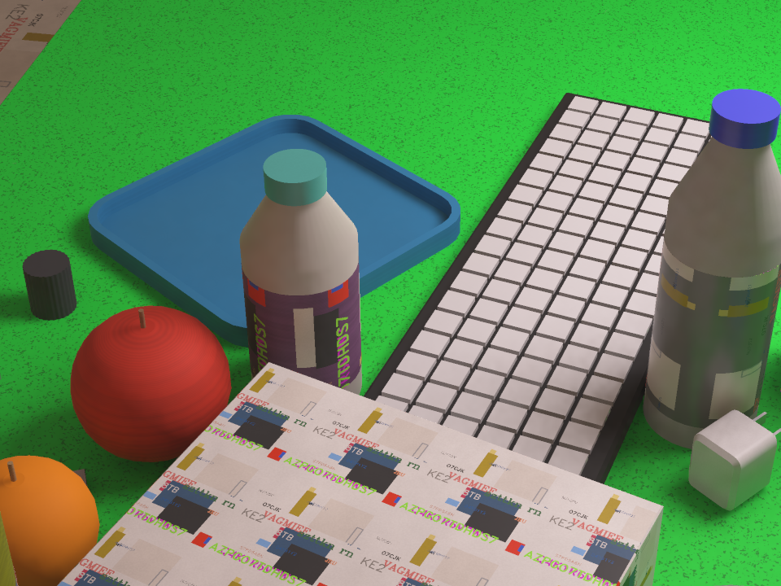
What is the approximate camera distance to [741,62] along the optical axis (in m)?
1.07

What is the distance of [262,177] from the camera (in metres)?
0.96

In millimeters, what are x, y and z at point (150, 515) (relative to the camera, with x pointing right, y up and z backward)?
(-103, -96, -651)

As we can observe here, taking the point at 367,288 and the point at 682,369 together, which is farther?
the point at 367,288

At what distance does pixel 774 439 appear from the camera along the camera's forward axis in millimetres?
719

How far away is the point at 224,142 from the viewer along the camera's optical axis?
969 millimetres

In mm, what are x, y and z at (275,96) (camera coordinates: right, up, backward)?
(-79, 135, -1041)

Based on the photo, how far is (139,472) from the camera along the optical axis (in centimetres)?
75.2

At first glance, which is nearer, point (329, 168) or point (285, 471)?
point (285, 471)

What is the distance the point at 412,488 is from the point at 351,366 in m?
0.13

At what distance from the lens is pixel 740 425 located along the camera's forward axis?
2.377ft

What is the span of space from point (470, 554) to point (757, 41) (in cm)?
59.5

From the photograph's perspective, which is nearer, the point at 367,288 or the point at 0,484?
the point at 0,484

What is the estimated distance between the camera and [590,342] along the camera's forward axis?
0.80 meters

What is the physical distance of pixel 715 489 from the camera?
2.377ft

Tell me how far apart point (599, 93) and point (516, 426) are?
14.26 inches

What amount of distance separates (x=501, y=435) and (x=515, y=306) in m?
0.11
